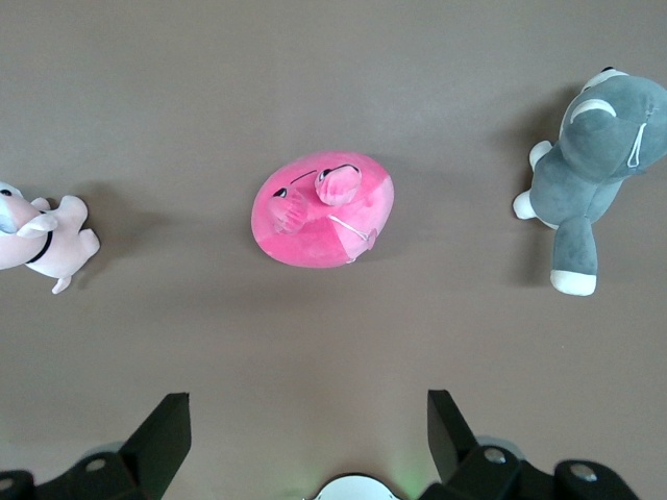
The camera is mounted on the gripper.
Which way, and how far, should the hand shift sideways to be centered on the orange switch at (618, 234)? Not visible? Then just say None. None
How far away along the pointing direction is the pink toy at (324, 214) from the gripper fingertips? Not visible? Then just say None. 301 millimetres forward.
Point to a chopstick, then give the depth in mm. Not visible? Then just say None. None
